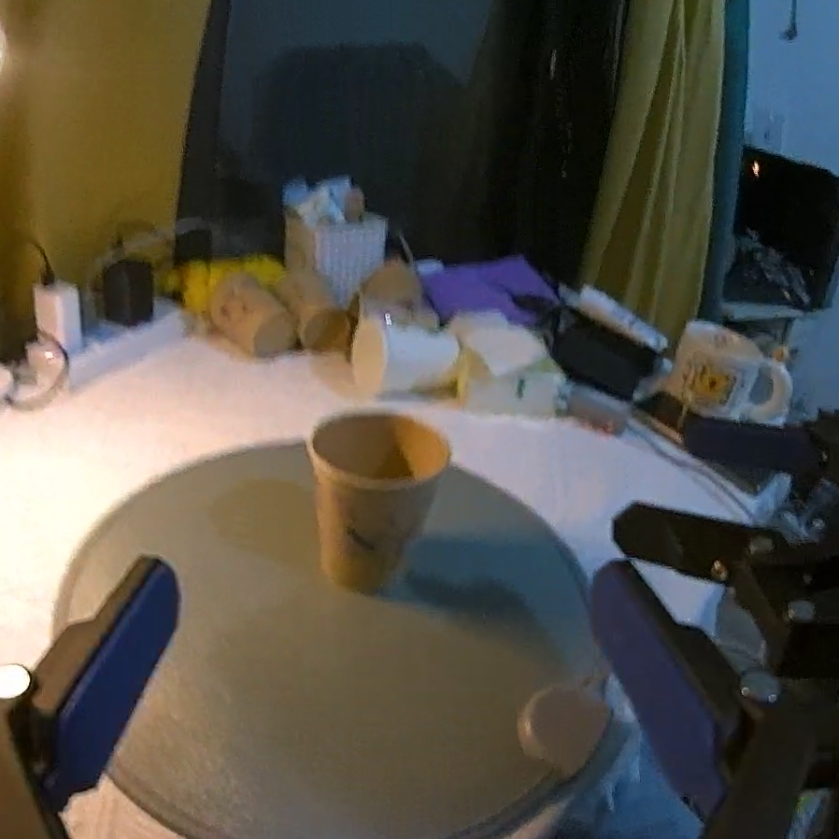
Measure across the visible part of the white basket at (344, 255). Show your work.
Real span ≈ 11.8 cm
Edge pixels: (285, 260), (383, 260)
Apparent span = 383 − 285 = 98 px
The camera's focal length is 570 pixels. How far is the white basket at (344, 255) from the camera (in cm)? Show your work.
Distance = focal length × real span ÷ apparent span = 570 × 11.8 ÷ 98 = 68.6 cm
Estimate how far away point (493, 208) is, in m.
1.240
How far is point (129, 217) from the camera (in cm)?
53.3
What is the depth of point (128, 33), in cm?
41.0
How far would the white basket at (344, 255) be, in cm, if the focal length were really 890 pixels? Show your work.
Distance = focal length × real span ÷ apparent span = 890 × 11.8 ÷ 98 = 107.2 cm
